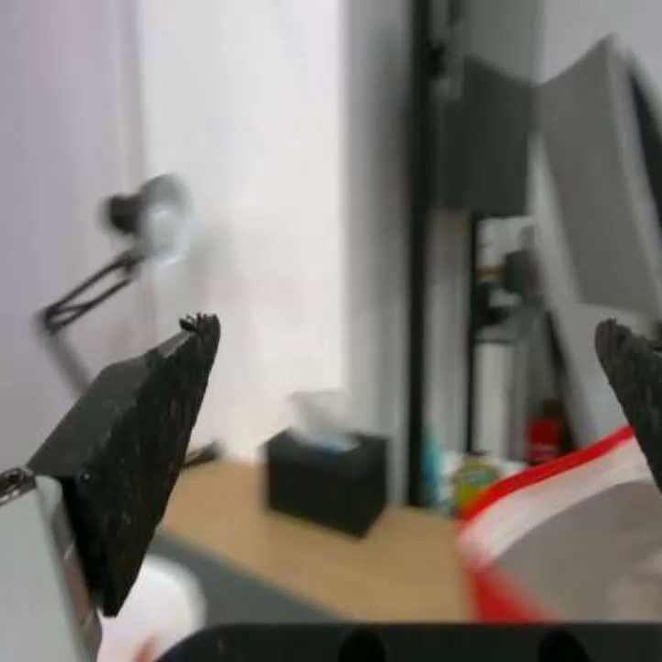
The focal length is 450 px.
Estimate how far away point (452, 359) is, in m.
1.37
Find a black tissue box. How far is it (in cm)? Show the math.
Pixel: (325, 485)
Opposite edges: (266, 479), (386, 487)
Apparent span = √((386 − 266)² + (487 − 479)²) = 120 px
Physical span ≈ 20.9 cm
Distance from the camera = focal length × physical span ÷ apparent span = 450 × 20.9 ÷ 120 = 78.4 cm
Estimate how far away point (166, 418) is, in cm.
9.5
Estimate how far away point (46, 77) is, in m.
1.02
